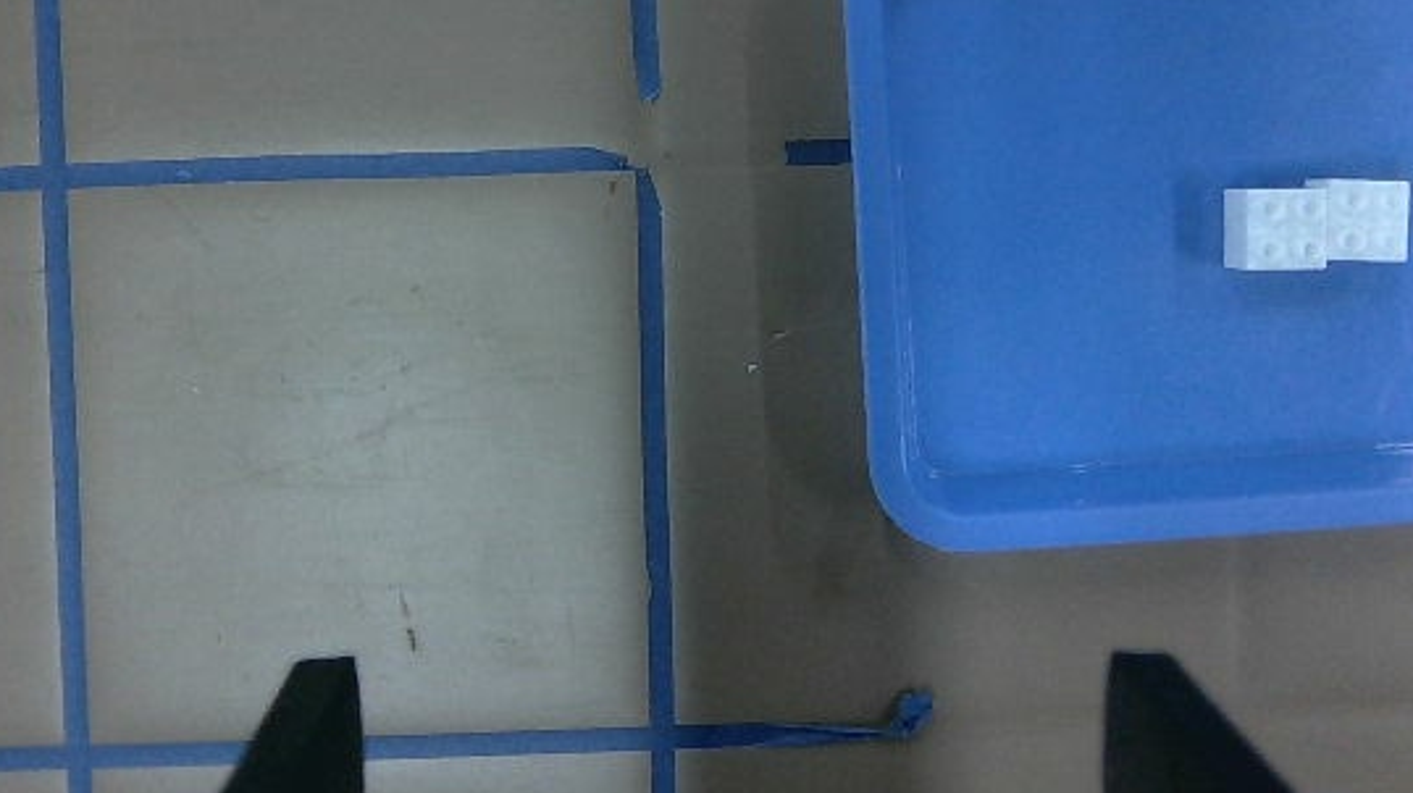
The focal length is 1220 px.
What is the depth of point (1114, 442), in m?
0.50
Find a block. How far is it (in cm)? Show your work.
Pixel: (1272, 227)
Opposite edges: (1276, 190), (1276, 269)
Apparent size = 269 - 190 = 79 px
Physical size ≈ 3.1 cm
Depth = focal length · physical size / apparent size = 1220 · 3.1 / 79 = 47.9 cm
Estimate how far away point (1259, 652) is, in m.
0.51
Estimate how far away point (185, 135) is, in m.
0.49
